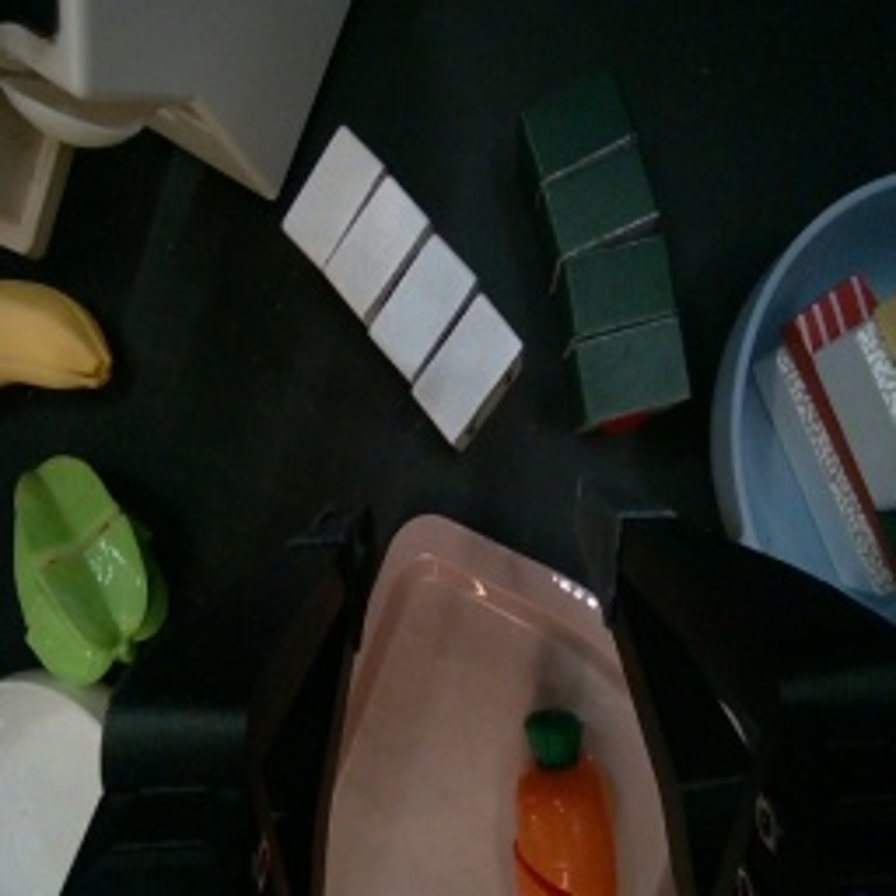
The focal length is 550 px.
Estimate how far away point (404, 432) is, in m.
0.227
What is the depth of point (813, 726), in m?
0.070
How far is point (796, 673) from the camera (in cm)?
7.1
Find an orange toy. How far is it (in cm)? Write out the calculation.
Position in the image: (565, 834)
Endpoints: (519, 803), (607, 803)
Size in pixels = 607 − 519 = 88 px
Physical size ≈ 3.0 cm
Depth = focal length × physical size ÷ size in pixels = 550 × 3.0 ÷ 88 = 18.8 cm
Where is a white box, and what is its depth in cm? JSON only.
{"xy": [435, 288], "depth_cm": 19.2}
